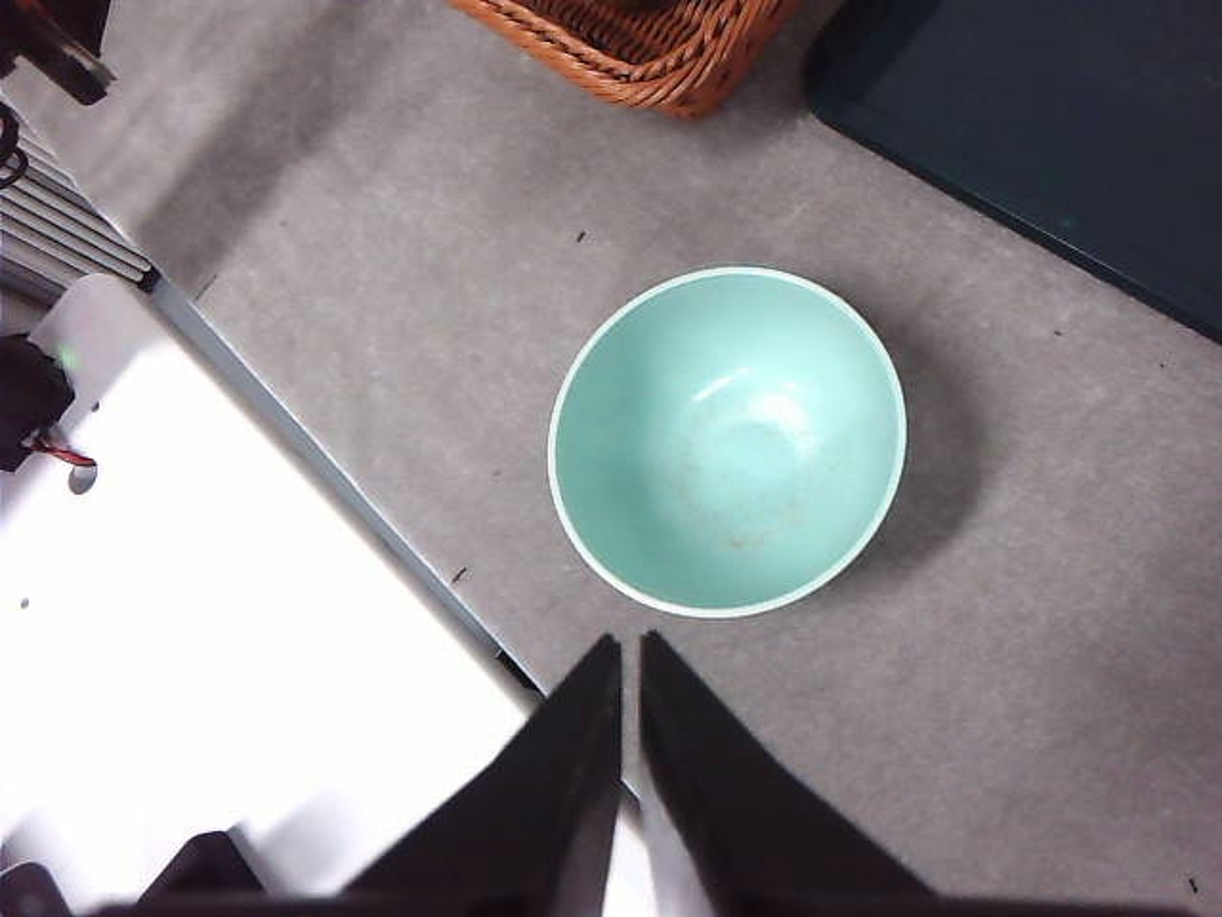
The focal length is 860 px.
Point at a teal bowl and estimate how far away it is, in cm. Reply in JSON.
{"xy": [726, 440], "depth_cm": 33.6}
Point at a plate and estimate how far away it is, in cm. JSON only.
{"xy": [1070, 134], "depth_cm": 32.0}
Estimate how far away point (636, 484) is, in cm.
33.4
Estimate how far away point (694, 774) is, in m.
0.083
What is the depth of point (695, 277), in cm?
29.8
